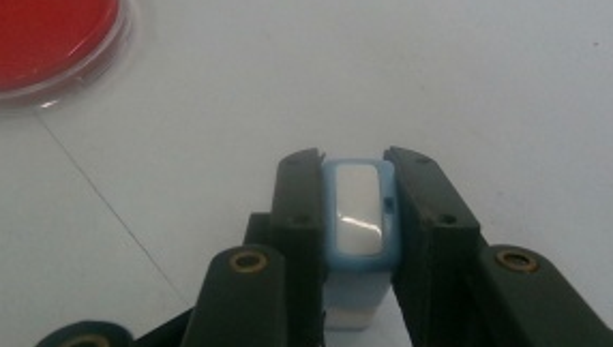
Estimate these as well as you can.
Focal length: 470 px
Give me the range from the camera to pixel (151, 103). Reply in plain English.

Relative to the camera, pixel (151, 103) sits at a depth of 17.2 cm.

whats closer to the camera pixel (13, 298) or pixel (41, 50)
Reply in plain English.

Depth-wise, of pixel (13, 298) and pixel (41, 50), the nearer is pixel (13, 298).

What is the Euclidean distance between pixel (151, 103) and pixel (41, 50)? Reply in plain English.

distance from pixel (151, 103) to pixel (41, 50) is roughly 4.4 cm

